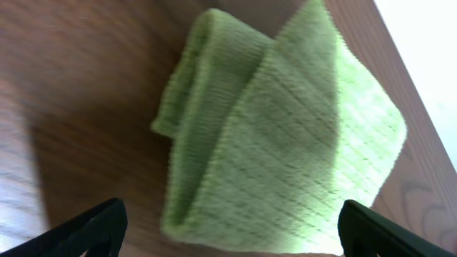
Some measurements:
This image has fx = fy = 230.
Sideways adjustment for the green cloth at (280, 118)? (Unit: mm) Roughly is fine.

right 25

I'm the arm. In my wrist camera, how far is the green cloth above or below where I'm pointing? (Unit: mm) Roughly is fine.

up 28

Along the line the hand is pointing, how far ahead of the fingertips does the green cloth lie? (Unit: mm) Roughly is fine. Just the number.

30

